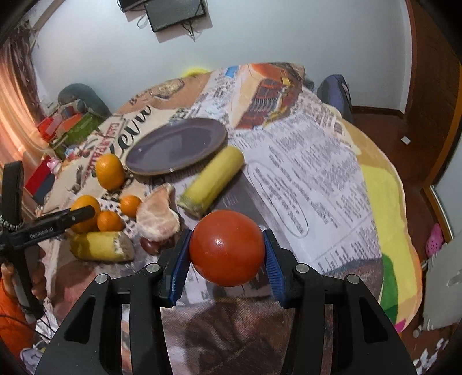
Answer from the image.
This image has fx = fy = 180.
Operator: Okay, the newspaper-print bedspread located at [300, 184] versus the dark purple plate located at [180, 143]: which one's closer to the camera? Format: JSON
Robot: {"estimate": "newspaper-print bedspread"}
Operator: The red tomato located at [227, 245]: how wide, in m? A rough figure will do. Format: JSON
Robot: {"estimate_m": 0.04}
Operator: Give the 3D distance separating the newspaper-print bedspread located at [300, 184] and the dark purple plate located at [180, 143]. Give it in m. A rough figure will do. Format: JSON
Robot: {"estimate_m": 0.23}
Operator: distance camera the red tomato located at [227, 245]
Give it in m. A rough figure will do. Format: JSON
Robot: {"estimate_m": 0.09}
